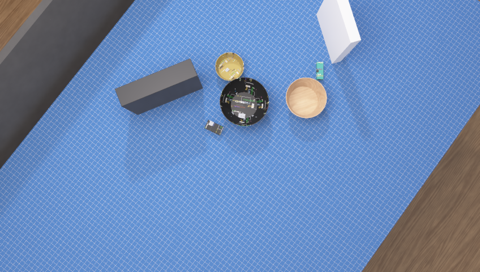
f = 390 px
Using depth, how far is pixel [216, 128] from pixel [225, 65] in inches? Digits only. 7.8
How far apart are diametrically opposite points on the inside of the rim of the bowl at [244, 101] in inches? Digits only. 5.5
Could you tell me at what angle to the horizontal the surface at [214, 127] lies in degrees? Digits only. 1
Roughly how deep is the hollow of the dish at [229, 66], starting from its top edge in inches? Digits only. 1.1
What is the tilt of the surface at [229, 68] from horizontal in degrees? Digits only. 0
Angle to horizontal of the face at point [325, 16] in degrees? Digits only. 90
